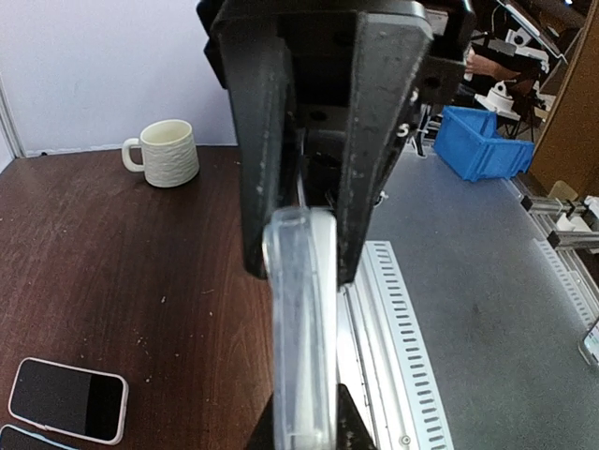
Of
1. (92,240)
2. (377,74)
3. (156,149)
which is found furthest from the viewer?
(156,149)

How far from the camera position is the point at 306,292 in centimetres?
6.9

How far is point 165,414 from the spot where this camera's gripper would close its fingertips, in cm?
25.3

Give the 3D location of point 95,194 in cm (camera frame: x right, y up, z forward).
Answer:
(-37.5, 7.1, 47.0)

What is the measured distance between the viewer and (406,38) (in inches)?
2.94

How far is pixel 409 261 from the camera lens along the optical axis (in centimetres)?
44.2

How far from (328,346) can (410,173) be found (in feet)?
1.995

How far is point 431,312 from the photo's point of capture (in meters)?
0.382

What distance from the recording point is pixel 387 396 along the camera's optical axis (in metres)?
0.300

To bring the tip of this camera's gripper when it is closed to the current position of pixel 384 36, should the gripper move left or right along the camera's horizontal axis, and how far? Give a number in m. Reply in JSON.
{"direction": "right", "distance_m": 0.020}

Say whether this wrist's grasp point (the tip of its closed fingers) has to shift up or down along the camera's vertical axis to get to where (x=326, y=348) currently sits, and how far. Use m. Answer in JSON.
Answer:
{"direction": "up", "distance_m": 0.030}

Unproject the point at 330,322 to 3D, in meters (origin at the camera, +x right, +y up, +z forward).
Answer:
(0.005, -0.019, 0.065)

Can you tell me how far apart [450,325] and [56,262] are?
1.832 feet

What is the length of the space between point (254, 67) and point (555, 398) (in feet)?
1.593

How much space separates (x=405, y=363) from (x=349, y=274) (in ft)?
0.968

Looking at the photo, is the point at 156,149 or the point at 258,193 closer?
the point at 258,193

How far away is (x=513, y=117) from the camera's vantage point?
1.026m

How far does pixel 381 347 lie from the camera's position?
341mm

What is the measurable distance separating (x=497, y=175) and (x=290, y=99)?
72.2 cm

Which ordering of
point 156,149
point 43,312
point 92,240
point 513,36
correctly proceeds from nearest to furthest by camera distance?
point 43,312
point 92,240
point 156,149
point 513,36

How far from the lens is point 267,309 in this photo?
36.4 centimetres

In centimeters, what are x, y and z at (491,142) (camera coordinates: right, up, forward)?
(37.3, 18.5, 54.8)

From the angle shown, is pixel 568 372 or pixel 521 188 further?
pixel 521 188

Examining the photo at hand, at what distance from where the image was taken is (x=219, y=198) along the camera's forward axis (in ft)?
1.622

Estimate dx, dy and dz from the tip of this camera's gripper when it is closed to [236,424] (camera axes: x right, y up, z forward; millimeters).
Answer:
(-71, -132, 172)

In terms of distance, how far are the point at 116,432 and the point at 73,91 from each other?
67.7 cm
